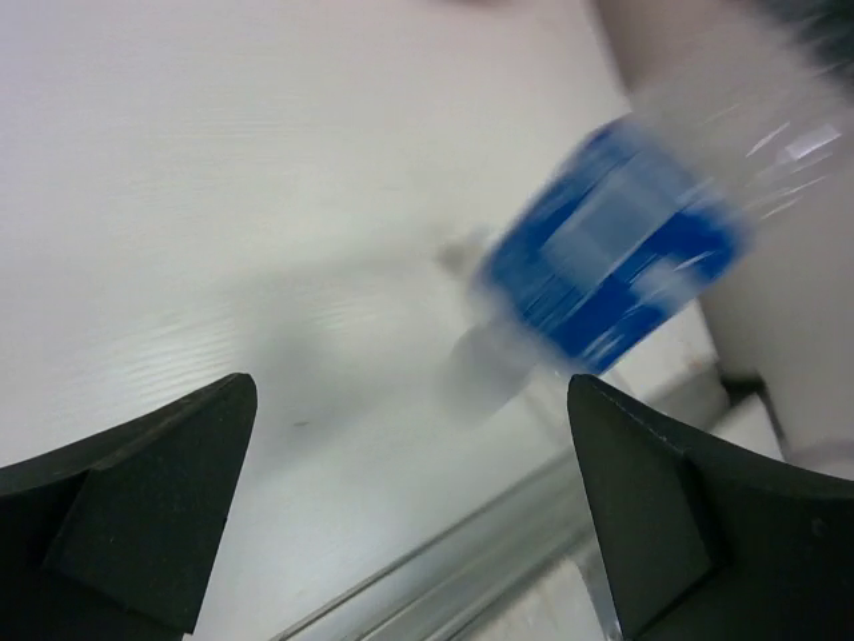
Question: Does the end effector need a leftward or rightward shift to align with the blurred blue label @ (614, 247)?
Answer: right

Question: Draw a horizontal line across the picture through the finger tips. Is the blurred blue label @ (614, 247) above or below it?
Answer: above

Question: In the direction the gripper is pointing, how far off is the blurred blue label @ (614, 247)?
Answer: 0.046 meters

